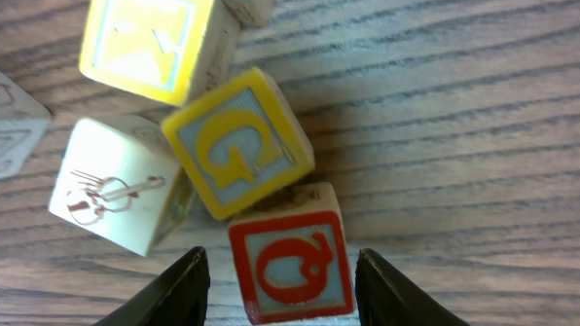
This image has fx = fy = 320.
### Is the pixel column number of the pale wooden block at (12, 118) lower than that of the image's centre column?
yes

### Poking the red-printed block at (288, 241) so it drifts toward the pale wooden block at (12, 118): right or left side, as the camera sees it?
right

